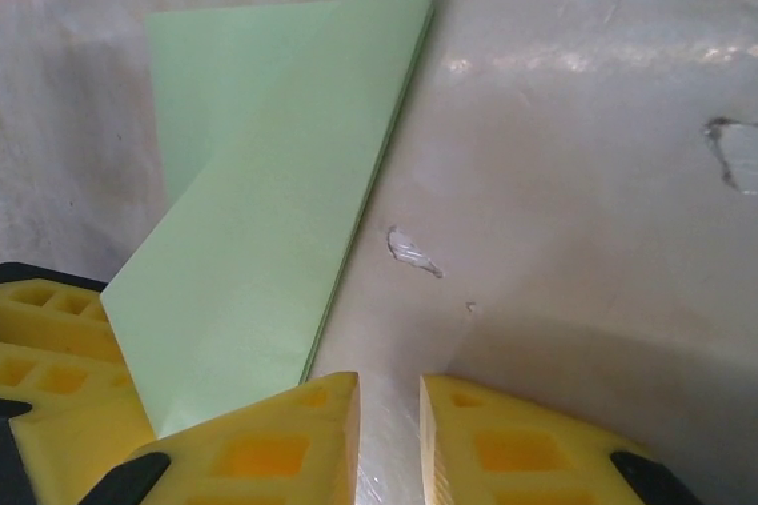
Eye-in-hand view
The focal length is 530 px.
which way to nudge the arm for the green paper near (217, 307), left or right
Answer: Left.
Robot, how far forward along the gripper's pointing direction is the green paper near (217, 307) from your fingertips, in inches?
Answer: 1.0 in.
